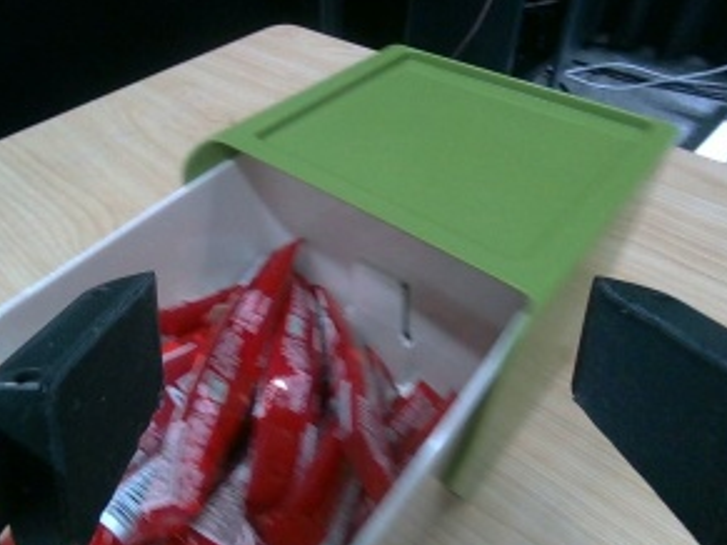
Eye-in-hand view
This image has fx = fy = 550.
Question: What's the camera's distance to pixel <281, 18>?
Answer: Pixel <281, 18> appears at a camera distance of 57.7 inches.

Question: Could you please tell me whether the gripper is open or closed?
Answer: The gripper is open.

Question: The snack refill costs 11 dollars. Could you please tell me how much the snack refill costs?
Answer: The snack refill costs 11 dollars.

Question: Would you say pixel <118, 203> or pixel <113, 258> is farther from the camera?
Answer: When pixel <118, 203> and pixel <113, 258> are compared by camera distance, the farther is pixel <118, 203>.

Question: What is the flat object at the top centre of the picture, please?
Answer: A green lid

Question: Hey, which is nearer the camera, pixel <146, 13> or the white box at <198, 241>?
Answer: Of pixel <146, 13> and the white box at <198, 241>, the shallower in depth is the white box at <198, 241>.

Question: I want to know how far pixel <113, 258> is from the white box at <198, 241>.
Answer: A straight line from pixel <113, 258> to the white box at <198, 241> would be 1.6 inches long.

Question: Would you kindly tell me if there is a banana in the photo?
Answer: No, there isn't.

